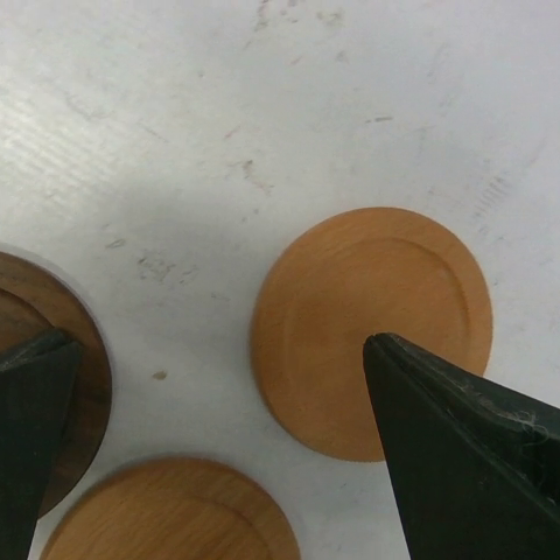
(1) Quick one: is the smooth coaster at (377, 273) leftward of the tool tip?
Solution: nope
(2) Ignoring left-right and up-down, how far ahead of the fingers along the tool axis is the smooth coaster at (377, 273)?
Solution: 3.1 centimeters
